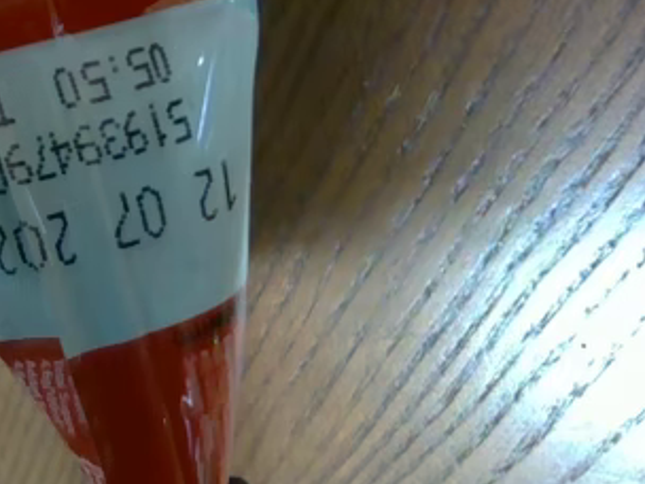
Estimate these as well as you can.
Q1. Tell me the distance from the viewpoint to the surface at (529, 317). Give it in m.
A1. 0.130

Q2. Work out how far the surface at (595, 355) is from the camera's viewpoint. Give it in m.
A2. 0.131

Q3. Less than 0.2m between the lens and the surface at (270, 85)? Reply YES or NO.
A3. YES.

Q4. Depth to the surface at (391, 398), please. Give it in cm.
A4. 14.0

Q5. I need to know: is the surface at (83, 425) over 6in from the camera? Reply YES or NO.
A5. NO.

